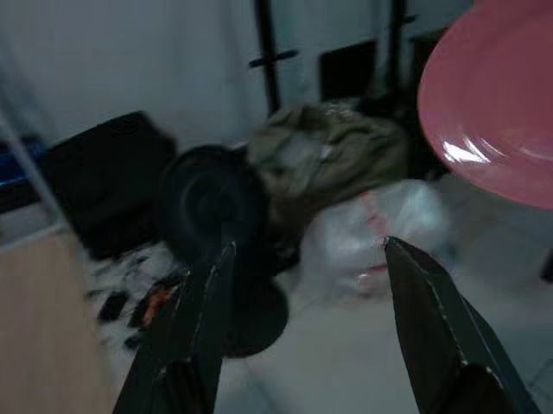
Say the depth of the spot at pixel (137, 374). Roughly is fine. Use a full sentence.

The camera is separated from the spot at pixel (137, 374) by 7 cm.

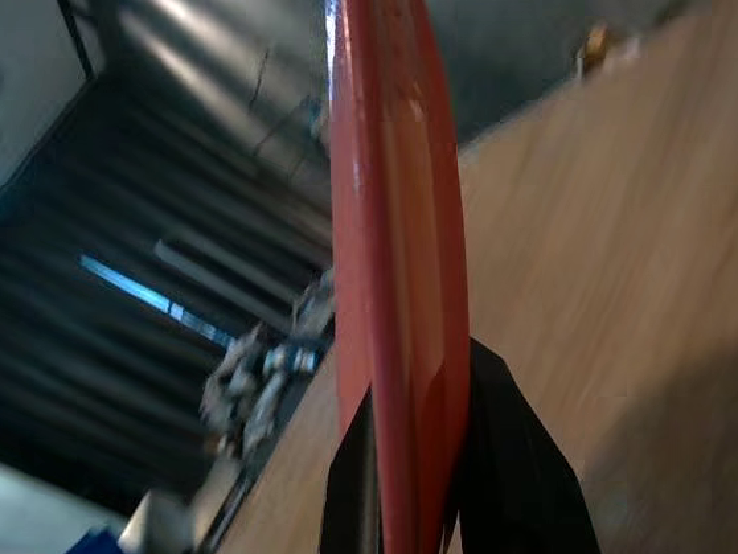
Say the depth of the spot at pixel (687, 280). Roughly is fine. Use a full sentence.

The camera is separated from the spot at pixel (687, 280) by 27 cm.

